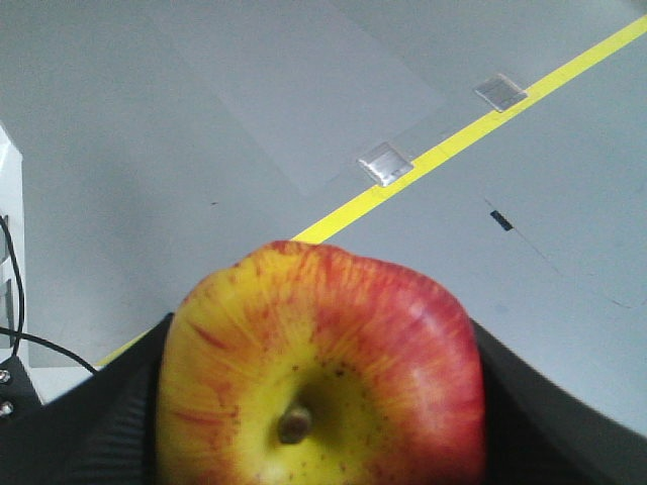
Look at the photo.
**Question:** how far away is the spot at pixel (488, 34) from the camera in this shot
A rough figure will do. Write numbers in words.
**Answer:** one hundred sixty-six centimetres

**Question:** What's the straight distance from the spot at pixel (271, 327) over to the spot at pixel (261, 174)? A rough figure will do. Write numbers in words.
**Answer:** one hundred thirty centimetres

**Question:** At what distance from the camera does the spot at pixel (47, 328) appear? A rough figure will do. Write numbers in words.
**Answer:** one hundred fifteen centimetres

